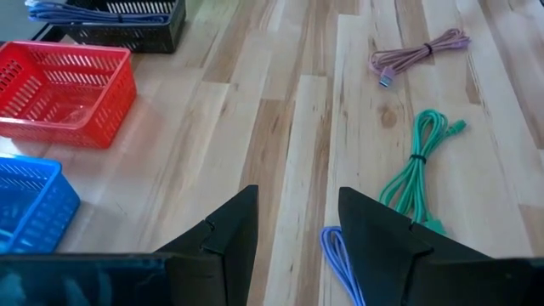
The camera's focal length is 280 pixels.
Q: How far does the camera sit from the blue basket at (x=23, y=190)? No need to be exact.
A: Approx. 28 cm.
Q: According to the camera on the gripper, do we move up or down to point at the red basket at (x=69, y=87)?
A: Up.
Q: The blue basket at (x=23, y=190) left of the gripper? (yes/no)
A: Yes.
Q: Left or right: which way must the jaws travel to line up with the black basket at (x=150, y=38)?
A: Left.
Q: Does the red basket at (x=69, y=87) lie on the left-hand or right-hand side of the gripper?
A: Left.
Q: In camera terms, does the TCP go up or down to point at the black basket at (x=150, y=38)?
A: Up.
Q: How far should the end effector advance along its axis to be level with the black basket at (x=150, y=38)? No need to be exact.
A: Approx. 30 cm.
Q: how far ahead along the gripper direction is the red basket at (x=69, y=87)
No need to be exact.
A: Approx. 26 cm.
